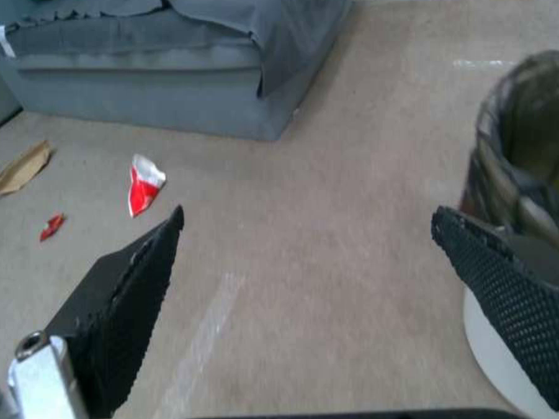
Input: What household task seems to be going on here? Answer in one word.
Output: Tidying
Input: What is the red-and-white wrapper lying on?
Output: The red-and-white wrapper is lying on the floor.
Input: distance between the red-and-white wrapper seen at (143, 184) and pixel (394, 311) in inches? A rough figure will do.
Output: 27
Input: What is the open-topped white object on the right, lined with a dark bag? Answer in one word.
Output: Bin
Input: Is pixel (411, 372) more remote from the camera than pixel (558, 230)? Return a boolean.
Output: True
